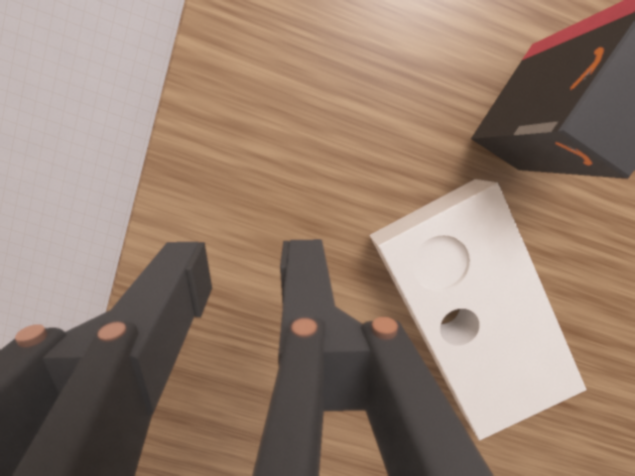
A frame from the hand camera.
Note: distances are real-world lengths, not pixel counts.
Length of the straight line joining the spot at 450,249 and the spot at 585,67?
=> 7.9 cm
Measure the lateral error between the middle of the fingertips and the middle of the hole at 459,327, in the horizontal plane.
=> 9.6 cm
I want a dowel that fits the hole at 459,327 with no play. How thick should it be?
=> 1.8 cm
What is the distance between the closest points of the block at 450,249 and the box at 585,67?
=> 1.4 cm
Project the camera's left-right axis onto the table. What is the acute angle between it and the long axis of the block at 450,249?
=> 62 degrees
